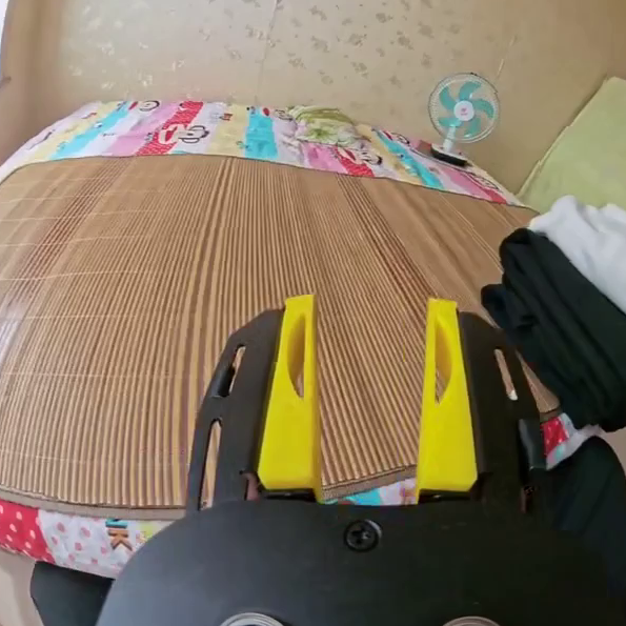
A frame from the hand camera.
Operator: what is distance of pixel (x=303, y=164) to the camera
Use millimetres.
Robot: 763 mm
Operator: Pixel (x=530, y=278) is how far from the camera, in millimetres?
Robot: 318 mm
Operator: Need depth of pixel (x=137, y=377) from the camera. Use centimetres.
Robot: 26.8 cm
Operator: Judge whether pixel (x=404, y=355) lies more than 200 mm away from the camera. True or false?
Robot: True
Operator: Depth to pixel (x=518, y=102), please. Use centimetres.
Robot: 115.6 cm
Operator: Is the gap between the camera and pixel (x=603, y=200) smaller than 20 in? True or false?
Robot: False
